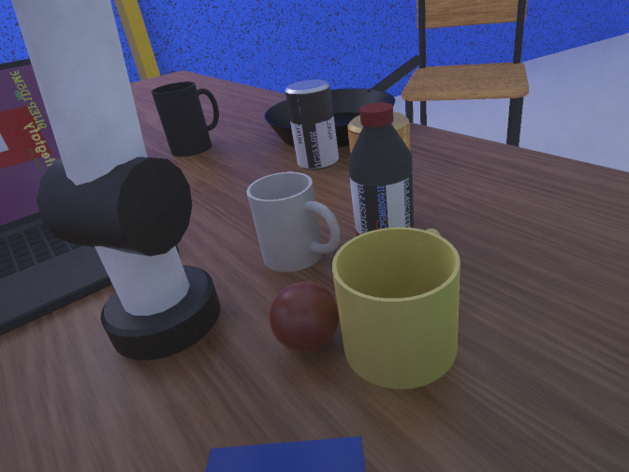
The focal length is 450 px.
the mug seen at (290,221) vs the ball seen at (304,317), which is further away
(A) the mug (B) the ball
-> (A) the mug
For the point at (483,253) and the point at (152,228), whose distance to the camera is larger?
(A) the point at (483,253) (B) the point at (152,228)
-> (A) the point at (483,253)
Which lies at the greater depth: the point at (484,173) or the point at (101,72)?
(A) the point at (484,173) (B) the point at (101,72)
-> (A) the point at (484,173)
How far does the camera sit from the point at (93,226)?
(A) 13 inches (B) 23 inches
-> (A) 13 inches
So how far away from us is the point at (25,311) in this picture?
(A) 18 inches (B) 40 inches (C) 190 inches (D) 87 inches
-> (A) 18 inches
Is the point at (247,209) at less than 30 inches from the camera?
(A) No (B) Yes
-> (B) Yes
